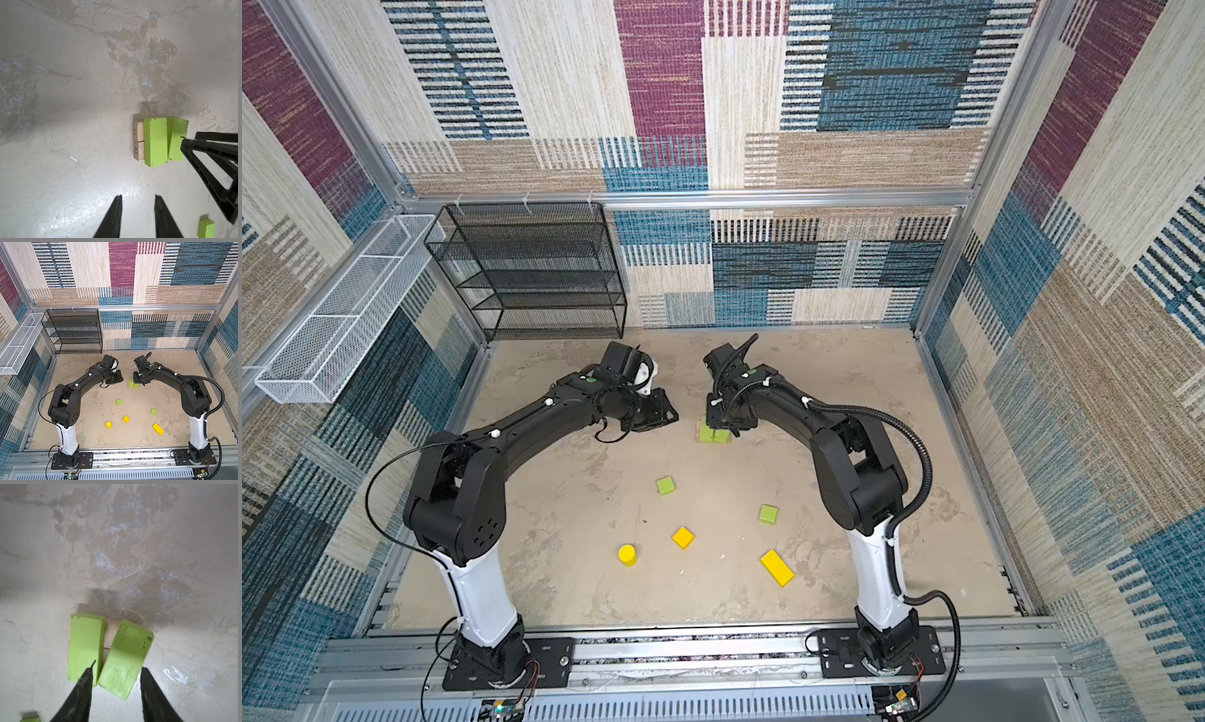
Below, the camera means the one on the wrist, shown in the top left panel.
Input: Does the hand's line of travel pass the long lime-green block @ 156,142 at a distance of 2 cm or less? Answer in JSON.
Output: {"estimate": false}
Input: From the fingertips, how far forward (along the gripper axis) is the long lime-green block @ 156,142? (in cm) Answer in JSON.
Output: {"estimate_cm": 8.3}
